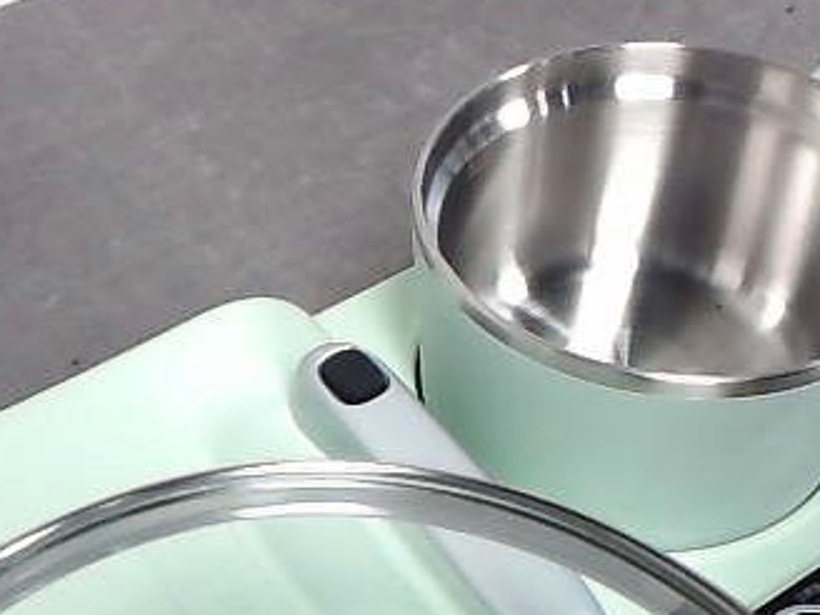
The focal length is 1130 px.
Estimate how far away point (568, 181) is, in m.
0.405
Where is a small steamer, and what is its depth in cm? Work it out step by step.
Location: (676, 323)
Edge pixels: (662, 43), (692, 545)
Size in the image = √((692 - 662)² + (545 - 43)²) = 503 px
Physical size ≈ 17.0 cm
Distance = focal length · physical size / size in the image = 1130 · 17.0 / 503 = 38.2 cm
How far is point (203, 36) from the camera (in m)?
0.660
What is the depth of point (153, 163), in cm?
59.4
